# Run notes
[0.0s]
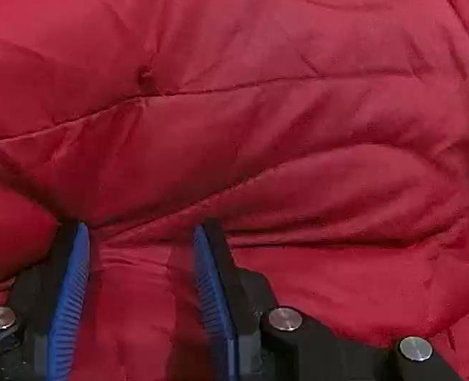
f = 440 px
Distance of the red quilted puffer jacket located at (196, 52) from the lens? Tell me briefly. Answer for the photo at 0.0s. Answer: About 107 millimeters from the camera.
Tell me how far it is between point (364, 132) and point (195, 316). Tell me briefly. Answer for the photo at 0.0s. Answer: Around 75 millimeters.
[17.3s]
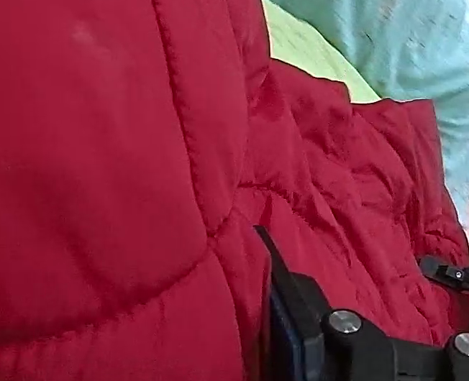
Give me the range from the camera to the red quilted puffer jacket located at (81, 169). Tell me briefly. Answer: Depth: 67 millimeters.
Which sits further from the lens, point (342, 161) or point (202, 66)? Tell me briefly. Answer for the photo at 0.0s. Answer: Point (342, 161).
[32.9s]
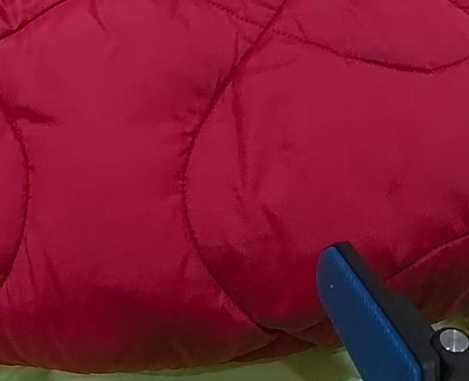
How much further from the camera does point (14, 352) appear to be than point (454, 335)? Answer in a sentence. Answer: Point (14, 352) sits 75 millimeters further back.
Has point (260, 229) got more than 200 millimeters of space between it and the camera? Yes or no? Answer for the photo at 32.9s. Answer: No
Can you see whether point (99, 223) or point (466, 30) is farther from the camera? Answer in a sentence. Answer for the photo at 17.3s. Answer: The more distant is point (466, 30).
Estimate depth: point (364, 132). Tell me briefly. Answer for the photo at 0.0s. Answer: Depth: 135 millimeters.
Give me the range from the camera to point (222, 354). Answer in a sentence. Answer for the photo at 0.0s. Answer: I'd say 80 millimeters.
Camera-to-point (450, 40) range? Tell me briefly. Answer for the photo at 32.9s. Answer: Depth: 189 millimeters.
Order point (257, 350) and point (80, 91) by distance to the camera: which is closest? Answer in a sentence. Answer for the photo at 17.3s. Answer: That would be point (80, 91).
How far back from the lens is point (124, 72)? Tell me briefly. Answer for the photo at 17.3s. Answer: Roughly 74 millimeters from the viewpoint.
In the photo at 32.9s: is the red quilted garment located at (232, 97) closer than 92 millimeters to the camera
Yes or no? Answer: No
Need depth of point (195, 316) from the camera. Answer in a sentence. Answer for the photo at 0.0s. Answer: Point (195, 316) sits about 109 millimeters away.
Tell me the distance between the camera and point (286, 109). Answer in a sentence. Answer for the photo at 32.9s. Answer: The depth is 167 millimeters.
